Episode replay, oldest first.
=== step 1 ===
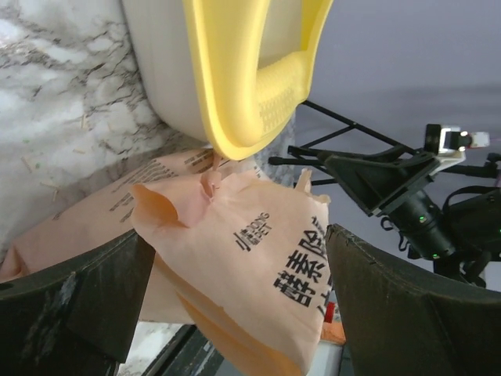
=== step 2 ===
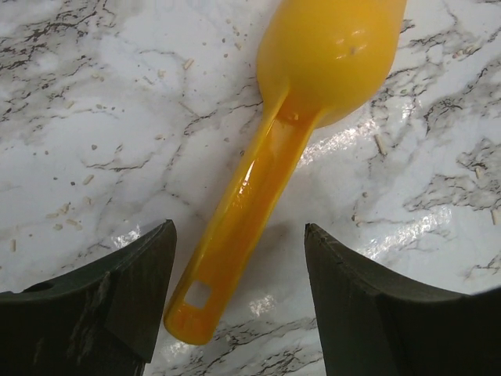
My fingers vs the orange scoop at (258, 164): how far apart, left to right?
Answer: Right 0.4 inches
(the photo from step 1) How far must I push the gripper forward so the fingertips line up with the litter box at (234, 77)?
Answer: 4.8 inches
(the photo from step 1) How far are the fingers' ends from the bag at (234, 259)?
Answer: 0.7 inches
